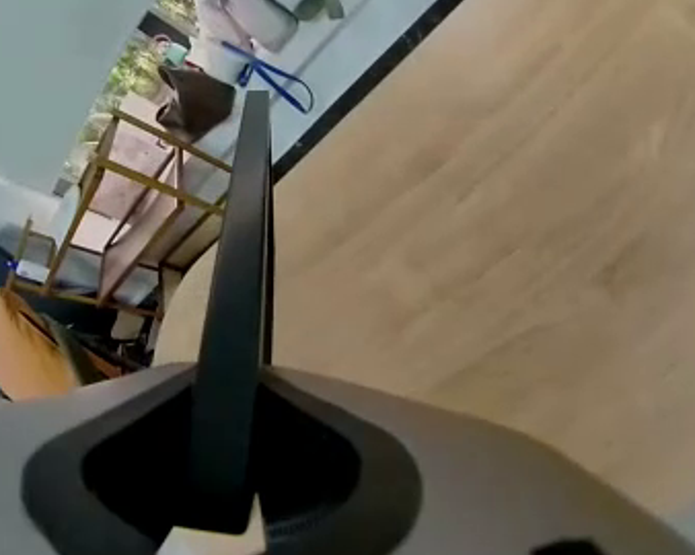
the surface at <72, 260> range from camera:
98.3 cm
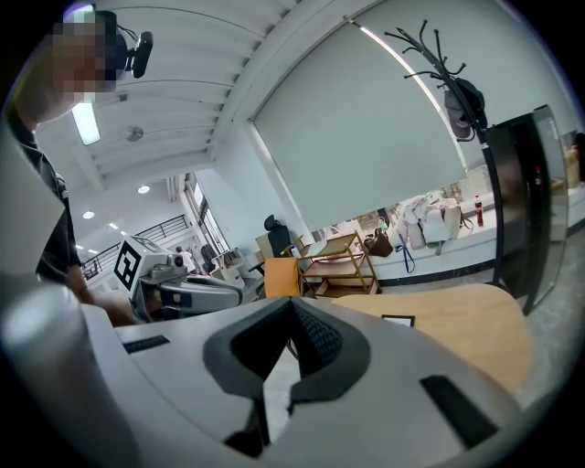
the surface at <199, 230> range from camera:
504.9 cm
